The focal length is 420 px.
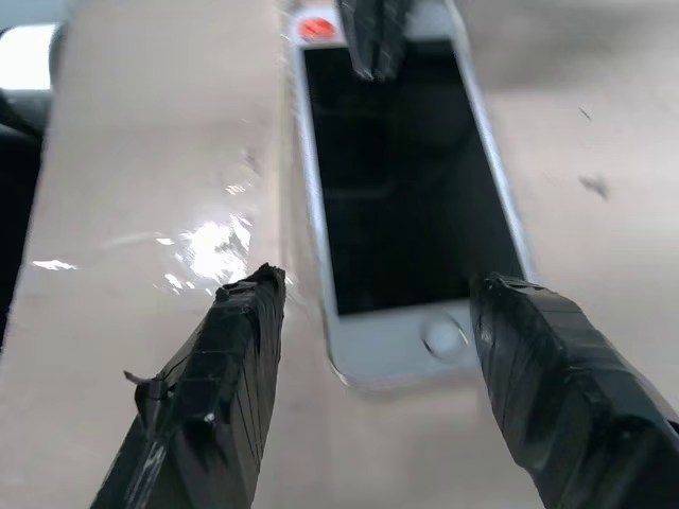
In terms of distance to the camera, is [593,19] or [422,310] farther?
[593,19]

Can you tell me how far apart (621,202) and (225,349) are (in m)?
0.126

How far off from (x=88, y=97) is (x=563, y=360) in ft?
0.526

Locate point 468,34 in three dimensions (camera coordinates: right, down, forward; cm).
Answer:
(4.6, -7.6, 14.4)

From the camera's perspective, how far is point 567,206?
0.128 metres

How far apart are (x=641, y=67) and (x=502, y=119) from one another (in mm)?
53

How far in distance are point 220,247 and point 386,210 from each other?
5.2 cm

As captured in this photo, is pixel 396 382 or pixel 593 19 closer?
pixel 396 382

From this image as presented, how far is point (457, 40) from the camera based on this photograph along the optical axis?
0.470 feet

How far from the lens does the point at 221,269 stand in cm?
12.7

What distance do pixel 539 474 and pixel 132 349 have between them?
0.350 ft

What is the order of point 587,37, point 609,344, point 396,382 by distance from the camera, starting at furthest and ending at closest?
1. point 587,37
2. point 396,382
3. point 609,344

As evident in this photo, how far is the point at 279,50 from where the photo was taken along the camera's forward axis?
0.475 feet

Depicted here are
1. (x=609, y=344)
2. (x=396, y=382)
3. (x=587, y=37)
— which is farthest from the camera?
(x=587, y=37)

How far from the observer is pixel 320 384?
0.377 ft

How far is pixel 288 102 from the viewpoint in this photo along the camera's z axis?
0.459 feet

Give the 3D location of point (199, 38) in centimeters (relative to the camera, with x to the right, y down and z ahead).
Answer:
(-4.8, -7.6, 14.8)

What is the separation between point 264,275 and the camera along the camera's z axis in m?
0.097

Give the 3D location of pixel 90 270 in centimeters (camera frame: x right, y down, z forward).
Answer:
(-7.5, 0.6, 12.7)

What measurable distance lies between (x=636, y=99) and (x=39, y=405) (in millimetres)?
207

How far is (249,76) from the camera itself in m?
0.143

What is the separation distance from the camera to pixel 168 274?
0.127 metres
